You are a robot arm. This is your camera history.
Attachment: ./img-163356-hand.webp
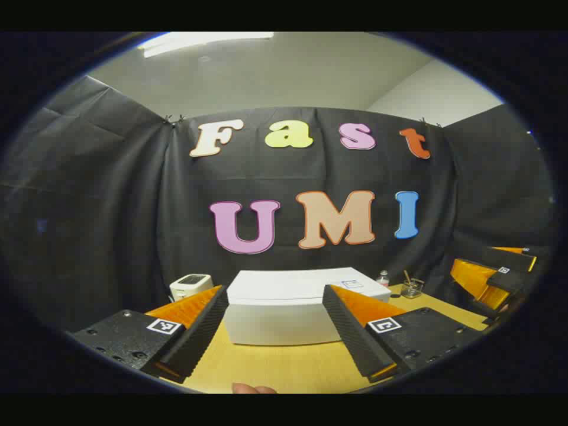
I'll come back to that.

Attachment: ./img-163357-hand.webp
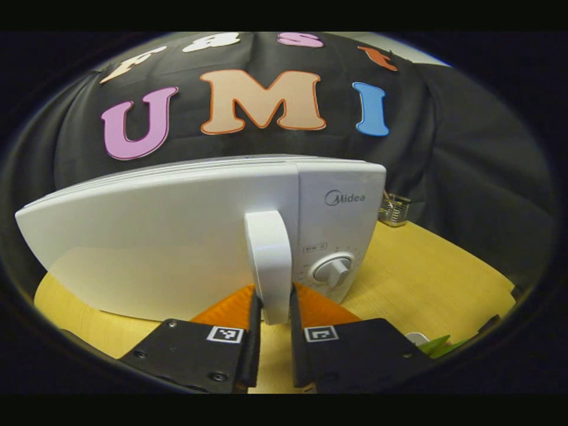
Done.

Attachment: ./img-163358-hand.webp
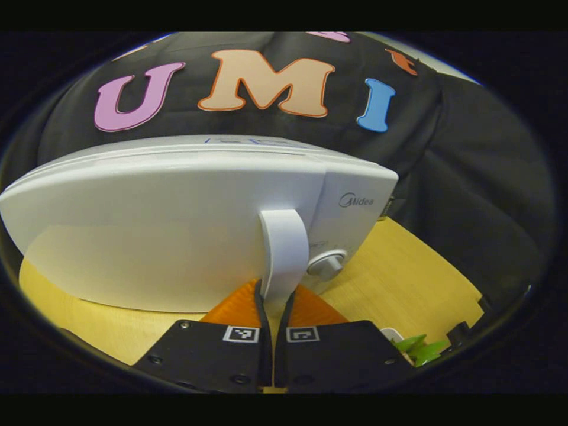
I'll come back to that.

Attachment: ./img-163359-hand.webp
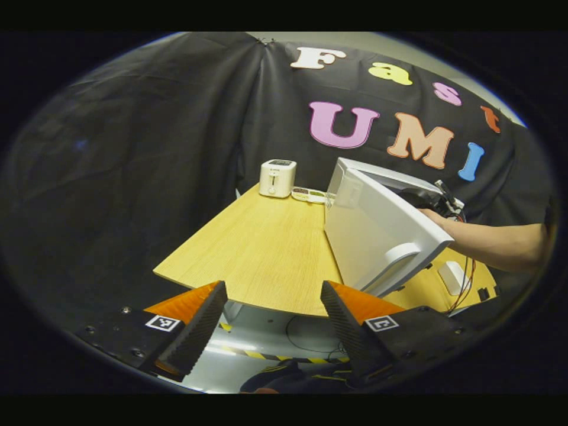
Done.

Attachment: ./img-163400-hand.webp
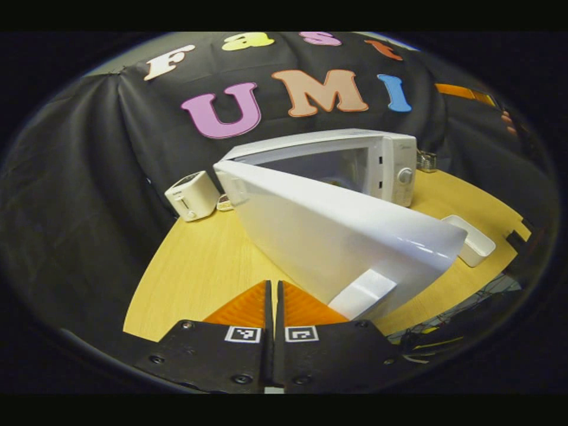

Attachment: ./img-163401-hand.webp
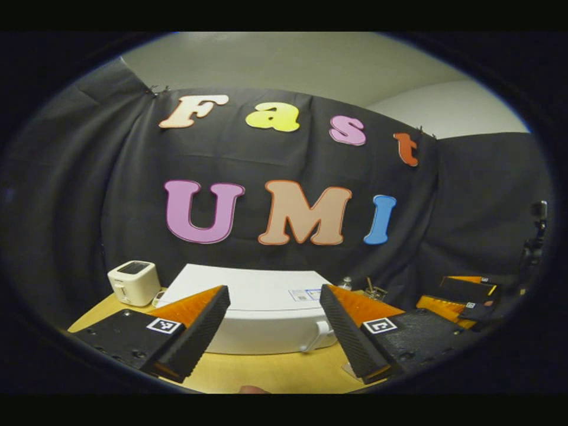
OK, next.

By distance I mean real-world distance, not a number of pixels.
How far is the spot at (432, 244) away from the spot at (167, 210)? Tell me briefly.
Close to 1112 millimeters.
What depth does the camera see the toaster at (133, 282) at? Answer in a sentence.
Its depth is about 408 millimeters.
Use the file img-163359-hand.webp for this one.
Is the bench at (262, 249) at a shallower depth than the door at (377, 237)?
no
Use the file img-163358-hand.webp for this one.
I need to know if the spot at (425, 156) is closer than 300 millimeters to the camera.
no
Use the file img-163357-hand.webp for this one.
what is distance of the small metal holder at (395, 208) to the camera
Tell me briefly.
Estimated at 504 millimeters.
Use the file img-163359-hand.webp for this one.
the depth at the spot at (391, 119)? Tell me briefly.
About 663 millimeters from the camera.
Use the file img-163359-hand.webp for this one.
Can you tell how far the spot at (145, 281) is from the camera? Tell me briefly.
About 544 millimeters from the camera.
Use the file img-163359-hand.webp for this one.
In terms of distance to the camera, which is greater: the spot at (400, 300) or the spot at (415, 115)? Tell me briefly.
Probably the spot at (415, 115).
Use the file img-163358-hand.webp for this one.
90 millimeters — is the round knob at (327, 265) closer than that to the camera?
no
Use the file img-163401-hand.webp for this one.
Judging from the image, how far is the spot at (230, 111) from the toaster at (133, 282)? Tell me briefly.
Estimated: 783 millimeters.
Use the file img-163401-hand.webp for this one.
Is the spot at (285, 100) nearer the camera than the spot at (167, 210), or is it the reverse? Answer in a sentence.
The closer one is the spot at (167, 210).
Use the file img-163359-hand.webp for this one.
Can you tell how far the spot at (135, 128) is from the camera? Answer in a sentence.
The depth is 342 millimeters.
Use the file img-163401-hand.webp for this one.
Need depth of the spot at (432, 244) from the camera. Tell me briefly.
Close to 653 millimeters.
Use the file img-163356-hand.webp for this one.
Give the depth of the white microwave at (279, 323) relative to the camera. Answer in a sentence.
It's about 347 millimeters away.
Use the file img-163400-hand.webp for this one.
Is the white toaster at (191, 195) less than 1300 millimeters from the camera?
yes
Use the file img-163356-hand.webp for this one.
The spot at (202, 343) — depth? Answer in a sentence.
That's 72 millimeters.
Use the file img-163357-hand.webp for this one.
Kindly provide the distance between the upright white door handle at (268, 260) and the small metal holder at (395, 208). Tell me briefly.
Best guess: 533 millimeters.
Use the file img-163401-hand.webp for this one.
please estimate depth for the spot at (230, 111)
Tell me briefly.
Maybe 629 millimeters.
